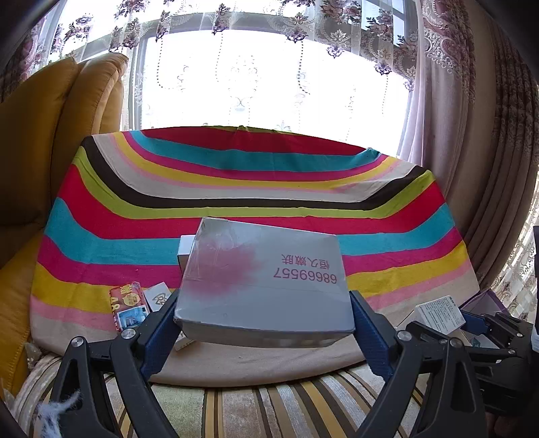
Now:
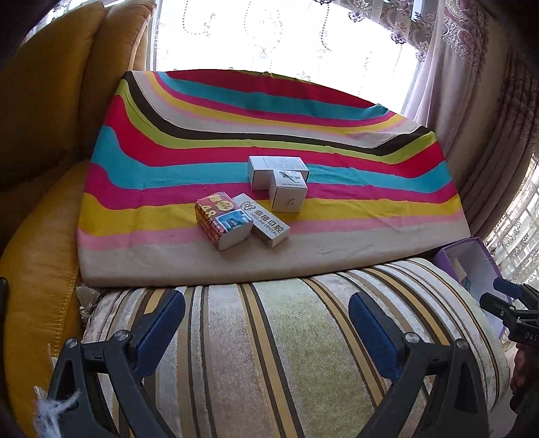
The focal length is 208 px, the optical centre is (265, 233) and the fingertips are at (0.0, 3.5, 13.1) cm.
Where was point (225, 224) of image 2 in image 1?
[123, 322]
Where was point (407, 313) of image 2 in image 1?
out of view
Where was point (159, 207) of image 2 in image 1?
[93, 286]
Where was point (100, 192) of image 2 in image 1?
[51, 263]
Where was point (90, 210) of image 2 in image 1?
[41, 279]
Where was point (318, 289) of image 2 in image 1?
[210, 407]
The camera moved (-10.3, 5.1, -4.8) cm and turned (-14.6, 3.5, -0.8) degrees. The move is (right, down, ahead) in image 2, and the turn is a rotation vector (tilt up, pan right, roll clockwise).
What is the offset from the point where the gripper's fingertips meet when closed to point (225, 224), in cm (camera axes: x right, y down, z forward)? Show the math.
In image 1: (123, 322)
Lens distortion: too large to triangulate
Depth: about 20.3 cm
Right of the camera = (x - centre x) * depth / focal length = (225 - 265) * 20.3 / 208 = -3.9 cm
Down from the camera = (y - centre y) * depth / focal length = (224 - 233) * 20.3 / 208 = -0.9 cm
Offset = (right, down, depth) - fingertips = (-3.9, -0.9, 20.3) - (0.0, 3.5, 13.1) = (-3.9, -4.4, 7.2) cm
If I closed now, would that point be between the fingertips? no
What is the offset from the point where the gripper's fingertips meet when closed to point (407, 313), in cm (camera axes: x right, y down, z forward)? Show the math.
In image 1: out of view, so can't triangulate
Depth: about 14.7 cm
Right of the camera: about 13.0 cm
Down from the camera: about 7.3 cm
Offset = (right, down, depth) - fingertips = (13.0, 7.3, 14.7) - (0.0, 3.5, 13.1) = (13.0, 3.8, 1.6) cm
If I closed now, would that point be between the fingertips? no
